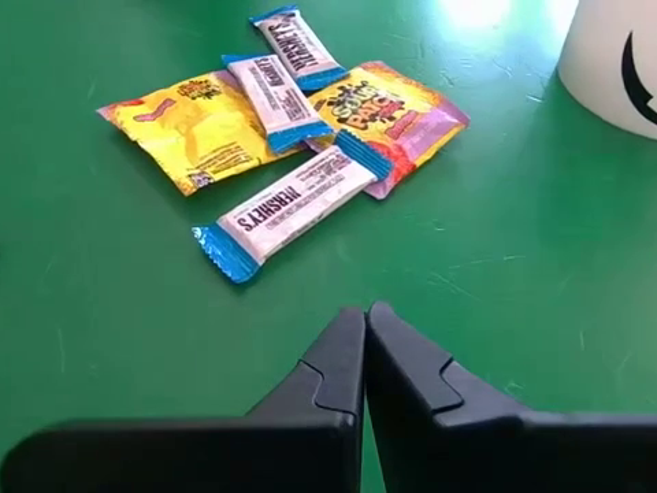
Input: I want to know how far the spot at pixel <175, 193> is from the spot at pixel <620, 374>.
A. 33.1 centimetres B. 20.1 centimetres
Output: B
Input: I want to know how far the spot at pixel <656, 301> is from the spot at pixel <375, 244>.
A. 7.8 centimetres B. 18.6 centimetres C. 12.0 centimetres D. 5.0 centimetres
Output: C
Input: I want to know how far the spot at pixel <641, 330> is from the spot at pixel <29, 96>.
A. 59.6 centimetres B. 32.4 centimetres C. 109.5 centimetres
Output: B
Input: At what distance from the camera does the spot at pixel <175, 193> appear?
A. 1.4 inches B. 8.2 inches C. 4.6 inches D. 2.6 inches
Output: B
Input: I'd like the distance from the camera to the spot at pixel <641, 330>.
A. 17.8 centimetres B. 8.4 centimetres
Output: A
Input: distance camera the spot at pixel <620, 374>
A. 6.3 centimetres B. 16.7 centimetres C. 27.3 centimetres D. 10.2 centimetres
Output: B
